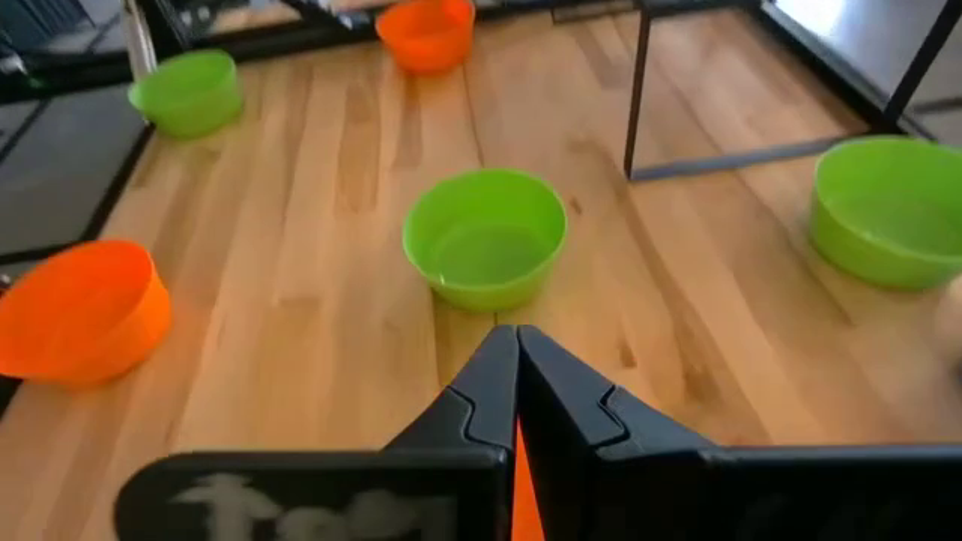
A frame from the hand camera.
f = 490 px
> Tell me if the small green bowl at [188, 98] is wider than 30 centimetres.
No.
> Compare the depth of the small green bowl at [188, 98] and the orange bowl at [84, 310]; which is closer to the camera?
The orange bowl.
